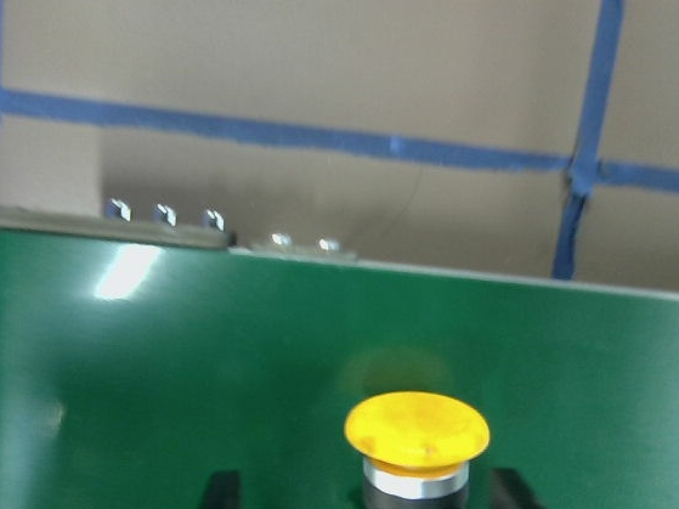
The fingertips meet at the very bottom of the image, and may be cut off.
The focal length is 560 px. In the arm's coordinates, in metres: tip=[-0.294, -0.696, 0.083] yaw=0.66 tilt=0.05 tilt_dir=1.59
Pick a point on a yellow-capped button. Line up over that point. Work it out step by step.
Yellow-capped button: at (420, 431)
Spot straight below the gripper: (359, 488)
Gap right in the picture ≈ 0.017 m
Gap up in the picture ≈ 0.019 m
Picture right, in the arm's axes = (cos(yaw), sin(yaw)) = (cos(0.66), sin(0.66)) = (0.790, 0.613)
Picture up, in the arm's axes = (-sin(yaw), cos(yaw)) = (-0.613, 0.790)
Move = gap right × picture right + gap up × picture up = 0.017 × (0.790, 0.613) + 0.019 × (-0.613, 0.790) = (0.002, 0.025) m
Target = tip + move = (-0.294, -0.696) + (0.002, 0.025) = (-0.292, -0.671) m
Distance to move = √(0.002² + 0.025²) = 0.025 m
Lined up before moving (within 0.02 m)? 0.025 ≥ 0.02, so no
